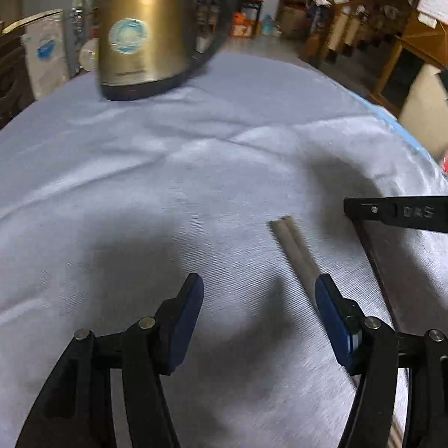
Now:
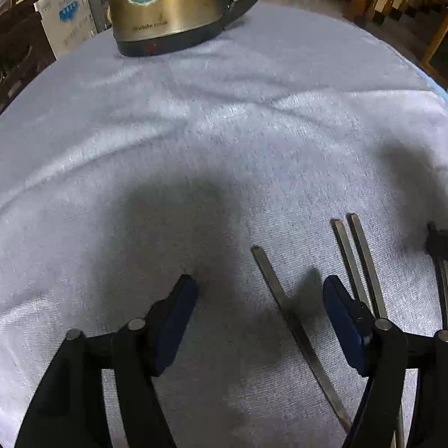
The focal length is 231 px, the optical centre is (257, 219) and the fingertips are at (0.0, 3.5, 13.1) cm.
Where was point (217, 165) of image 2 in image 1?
[191, 186]
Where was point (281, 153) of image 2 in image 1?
[240, 176]
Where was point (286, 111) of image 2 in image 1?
[243, 143]
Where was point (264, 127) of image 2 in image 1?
[226, 157]
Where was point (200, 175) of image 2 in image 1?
[177, 194]
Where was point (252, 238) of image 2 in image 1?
[224, 244]
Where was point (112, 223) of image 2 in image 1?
[105, 234]
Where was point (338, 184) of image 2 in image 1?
[288, 197]
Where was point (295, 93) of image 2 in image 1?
[251, 129]
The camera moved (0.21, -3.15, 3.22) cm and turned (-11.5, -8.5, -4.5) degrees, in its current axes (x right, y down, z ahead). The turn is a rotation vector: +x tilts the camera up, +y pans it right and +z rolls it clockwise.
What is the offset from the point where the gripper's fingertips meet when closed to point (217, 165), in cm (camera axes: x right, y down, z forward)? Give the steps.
Same point in image 1: (191, 186)
Lens distortion: small
Corrected for the turn = (191, 186) rotated by (11.5, 8.5, 4.5) degrees = (229, 134)
Disparity in y = 134 - 165 = -31 px
Pixels from centre = 134 - 219 = -85 px
Depth = (focal length * move down - pixels from centre * move ahead) / disparity = (231 * (-3.15) - (-85) * 3.22) / (-31) = (-727.65 - (-273.7)) / (-31) = -453.95 / (-31) = 14.6 cm
Right of the camera = (x - centre x) * depth / focal length = (217 - 257) * 14.6 / 231 = -2.5 cm
Down from the camera = (y - centre y) * depth / focal length = (165 - 219) * 14.6 / 231 = -3.4 cm
From the fingertips = (right, down, depth) - fingertips = (-2.5, -3.4, 14.6) - (0.0, 3.5, 13.1) = (-2.5, -6.9, 1.5) cm
Would closing now pinch that exact spot? no
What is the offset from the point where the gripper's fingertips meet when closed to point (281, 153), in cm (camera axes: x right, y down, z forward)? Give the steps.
Same point in image 1: (240, 176)
Lens distortion: small
Corrected for the turn = (240, 176) rotated by (11.5, 8.5, 4.5) degrees = (280, 125)
Disparity in y = 125 - 153 = -28 px
Pixels from centre = 125 - 219 = -94 px
Depth = (focal length * move down - pixels from centre * move ahead) / disparity = (231 * (-3.15) - (-94) * 3.22) / (-28) = (-727.65 - (-302.68)) / (-28) = -424.97 / (-28) = 15.2 cm
Right of the camera ≈ 1.6 cm
Down from the camera ≈ -4.5 cm
From the fingertips = (right, down, depth) - fingertips = (1.6, -4.5, 15.2) - (0.0, 3.5, 13.1) = (1.6, -8.0, 2.1) cm
Would closing now pinch that exact spot? no
